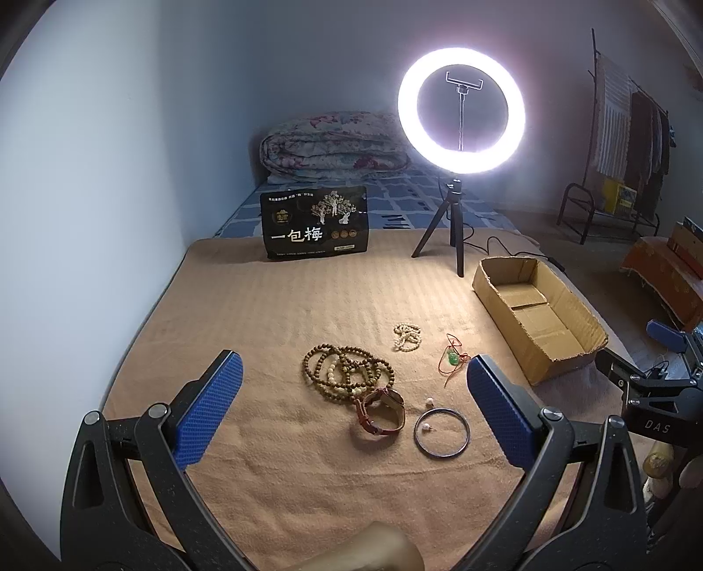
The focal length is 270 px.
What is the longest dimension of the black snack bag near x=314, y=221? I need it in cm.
About 23.6 cm.
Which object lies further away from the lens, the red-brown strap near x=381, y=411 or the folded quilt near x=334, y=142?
The folded quilt.
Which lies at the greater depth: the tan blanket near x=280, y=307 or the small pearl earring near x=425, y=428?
The tan blanket.
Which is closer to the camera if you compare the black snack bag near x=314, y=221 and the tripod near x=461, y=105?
The tripod.
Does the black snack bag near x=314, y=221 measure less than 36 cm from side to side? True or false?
True.
